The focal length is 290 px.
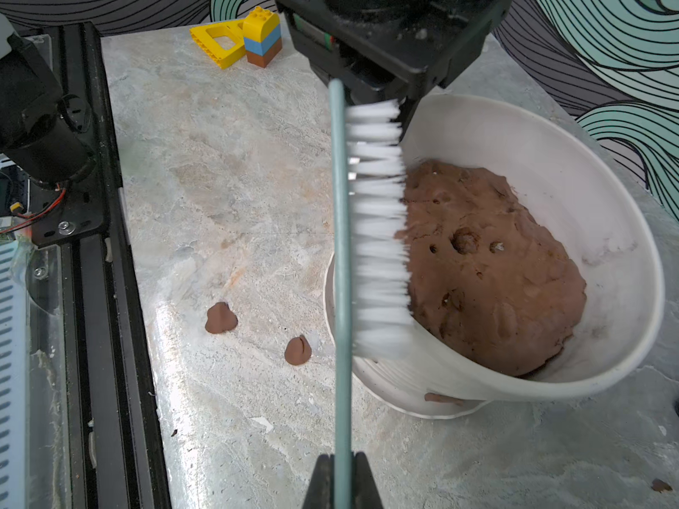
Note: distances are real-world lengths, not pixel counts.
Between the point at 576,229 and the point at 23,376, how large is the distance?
1.529ft

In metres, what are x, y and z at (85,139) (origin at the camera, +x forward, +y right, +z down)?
(0.343, -0.314, -0.133)

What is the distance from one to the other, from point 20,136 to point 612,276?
0.489 metres

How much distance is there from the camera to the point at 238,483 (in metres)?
0.244

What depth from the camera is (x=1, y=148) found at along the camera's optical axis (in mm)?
259

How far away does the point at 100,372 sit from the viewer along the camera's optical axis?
25.7 centimetres

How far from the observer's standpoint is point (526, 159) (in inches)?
8.65

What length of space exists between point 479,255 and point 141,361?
306 millimetres

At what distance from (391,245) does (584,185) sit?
0.195 metres

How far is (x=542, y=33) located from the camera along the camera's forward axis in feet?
1.666

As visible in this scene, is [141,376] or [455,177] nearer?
[455,177]

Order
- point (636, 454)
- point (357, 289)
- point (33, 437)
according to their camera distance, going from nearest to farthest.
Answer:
point (357, 289)
point (33, 437)
point (636, 454)

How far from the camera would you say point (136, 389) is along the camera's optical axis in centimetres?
25.7

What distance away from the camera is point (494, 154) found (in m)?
0.228

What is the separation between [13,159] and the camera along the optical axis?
0.274 meters

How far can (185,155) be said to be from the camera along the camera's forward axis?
0.338 meters

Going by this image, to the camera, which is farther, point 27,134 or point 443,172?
point 27,134

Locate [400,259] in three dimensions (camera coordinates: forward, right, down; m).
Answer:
(0.087, 0.019, 0.001)

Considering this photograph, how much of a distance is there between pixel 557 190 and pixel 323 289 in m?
0.214

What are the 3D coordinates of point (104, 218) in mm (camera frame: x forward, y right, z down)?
(304, -257, -37)

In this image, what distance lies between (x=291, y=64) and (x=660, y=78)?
53.8 cm

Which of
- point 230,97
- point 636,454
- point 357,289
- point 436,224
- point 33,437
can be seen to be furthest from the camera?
point 230,97

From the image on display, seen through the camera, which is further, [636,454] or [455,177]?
[636,454]
